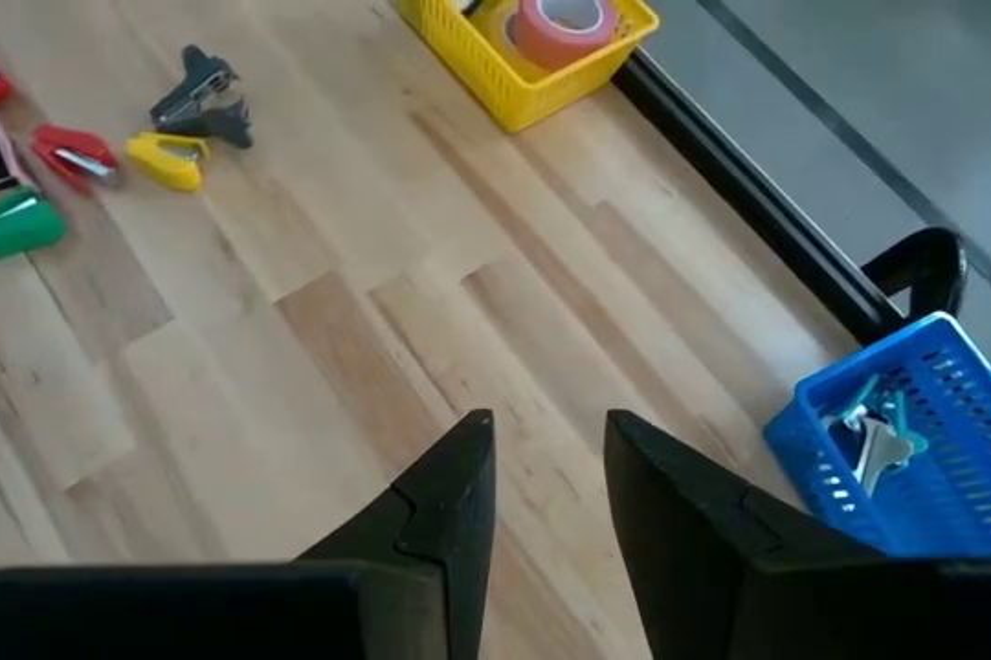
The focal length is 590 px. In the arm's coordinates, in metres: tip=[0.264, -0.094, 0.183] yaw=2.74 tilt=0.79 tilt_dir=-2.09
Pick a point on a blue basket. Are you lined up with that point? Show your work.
Blue basket: at (980, 497)
Spot straight below the gripper: (478, 534)
Error right in the image ≈ 0.277 m
Error up in the image ≈ 0.020 m
Image right, in the arm's axes = (cos(yaw), sin(yaw)) = (cos(2.74), sin(2.74)) = (-0.920, 0.391)
Image up, in the arm's axes = (-sin(yaw), cos(yaw)) = (-0.391, -0.920)
Move = error right × image right + error up × image up = 0.277 × (-0.920, 0.391) + 0.020 × (-0.391, -0.920) = (-0.263, 0.090) m
Goal = tip + move = (0.264, -0.094) + (-0.263, 0.090) = (0.001, -0.004) m
Length of the move = √((-0.263)² + 0.090²) = 0.278 m
Lined up (within 0.02 m)? 0.278 ≥ 0.02, so no
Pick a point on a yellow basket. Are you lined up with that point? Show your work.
Yellow basket: at (520, 101)
Spot straight below the gripper: (478, 534)
Error right in the image ≈ 0.017 m
Error up in the image ≈ 0.234 m
Image right, in the arm's axes = (cos(yaw), sin(yaw)) = (cos(2.74), sin(2.74)) = (-0.920, 0.391)
Image up, in the arm's axes = (-sin(yaw), cos(yaw)) = (-0.391, -0.920)
Move = error right × image right + error up × image up = 0.017 × (-0.920, 0.391) + 0.234 × (-0.391, -0.920) = (-0.107, -0.209) m
Goal = tip + move = (0.264, -0.094) + (-0.107, -0.209) = (0.157, -0.303) m
Length of the move = √((-0.107)² + (-0.209)²) = 0.235 m
Lined up (within 0.02 m)? 0.235 ≥ 0.02, so no
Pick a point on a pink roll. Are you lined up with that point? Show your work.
Pink roll: at (566, 28)
Spot straight below the gripper: (478, 534)
Error right in the image ≈ 0.045 m
Error up in the image ≈ 0.290 m
Image right, in the arm's axes = (cos(yaw), sin(yaw)) = (cos(2.74), sin(2.74)) = (-0.920, 0.391)
Image up, in the arm's axes = (-sin(yaw), cos(yaw)) = (-0.391, -0.920)
Move = error right × image right + error up × image up = 0.045 × (-0.920, 0.391) + 0.290 × (-0.391, -0.920) = (-0.155, -0.249) m
Goal = tip + move = (0.264, -0.094) + (-0.155, -0.249) = (0.109, -0.343) m
Length of the move = √((-0.155)² + (-0.249)²) = 0.293 m
Lined up (within 0.02 m)? 0.293 ≥ 0.02, so no
